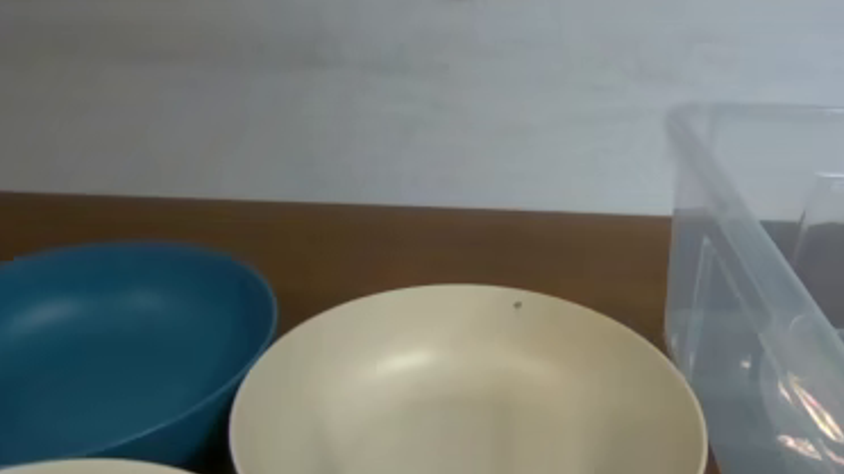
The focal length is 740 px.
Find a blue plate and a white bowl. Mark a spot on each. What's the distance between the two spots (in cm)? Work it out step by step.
Blue plate: at (78, 352), depth ≈ 42.6 cm
White bowl: at (473, 429), depth ≈ 37.3 cm
Gap across the image ≈ 23.1 cm
Depth gap = 42.6 - 37.3 = 5.3 cm
Distance = √(gap across the image² + depth gap²) = √(23.1² + 5.3²) = 23.7 cm
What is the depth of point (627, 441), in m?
0.338
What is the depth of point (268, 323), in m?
0.382
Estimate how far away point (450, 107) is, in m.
0.585
